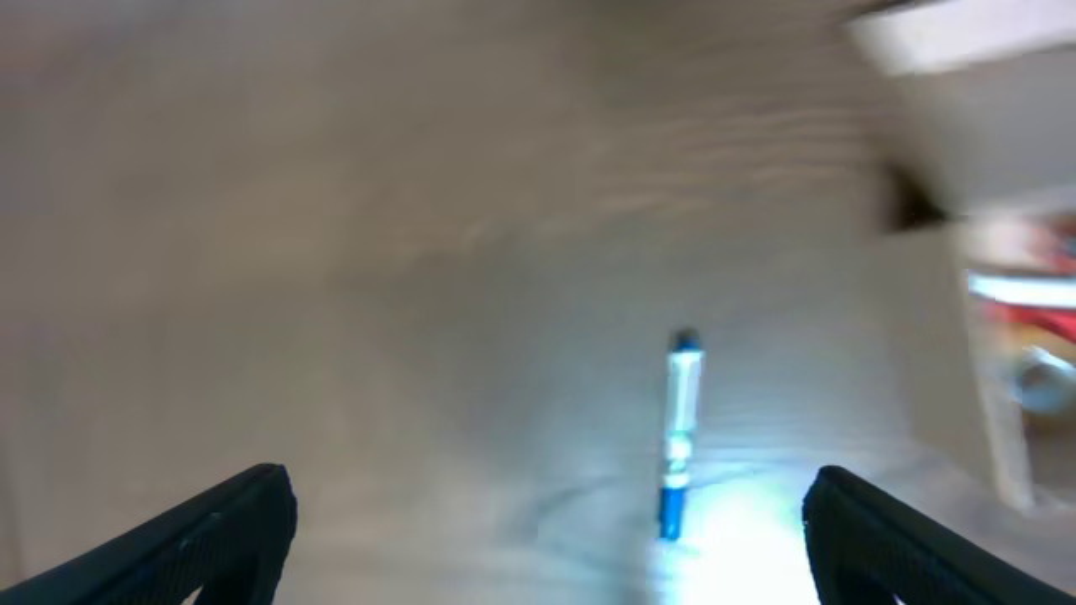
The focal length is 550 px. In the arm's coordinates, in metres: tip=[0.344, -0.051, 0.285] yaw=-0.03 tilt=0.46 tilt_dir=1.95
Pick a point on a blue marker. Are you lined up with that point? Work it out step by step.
Blue marker: pixel (676, 432)
Where the gripper would land: (620, 336)
Error right in the picture ≈ 0.040 m
Error up in the picture ≈ -0.066 m
Picture right, in the arm's axes = (cos(yaw), sin(yaw)) = (cos(-0.03), sin(-0.03)) = (1.000, -0.030)
Picture up, in the arm's axes = (-sin(yaw), cos(yaw)) = (0.030, 1.000)
Move = error right · picture right + error up · picture up = 0.040 · (1.000, -0.030) + (-0.066) · (0.030, 1.000) = (0.038, -0.067) m
New position = tip + move = (0.344, -0.051) + (0.038, -0.067) = (0.382, -0.118) m
Distance to move = √(0.038² + (-0.067)²) = 0.077 m
Lined up (within 0.02 m)? 0.077 ≥ 0.02, so no
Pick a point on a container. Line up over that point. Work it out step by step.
Container: pixel (992, 303)
Where the gripper would land: (620, 336)
Error right in the picture ≈ 0.229 m
Error up in the picture ≈ 0.028 m
Picture right, in the arm's axes = (cos(yaw), sin(yaw)) = (cos(-0.03), sin(-0.03)) = (1.000, -0.030)
Picture up, in the arm's axes = (-sin(yaw), cos(yaw)) = (0.030, 1.000)
Move = error right · picture right + error up · picture up = 0.229 · (1.000, -0.030) + 0.028 · (0.030, 1.000) = (0.230, 0.021) m
New position = tip + move = (0.344, -0.051) + (0.230, 0.021) = (0.574, -0.030) m
Distance to move = √(0.230² + 0.021²) = 0.231 m
Lined up already (within 0.02 m)? 0.231 ≥ 0.02, so no
